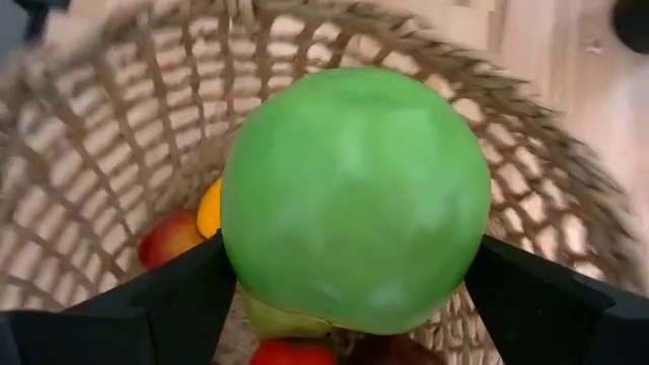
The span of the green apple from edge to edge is 7.2 centimetres.
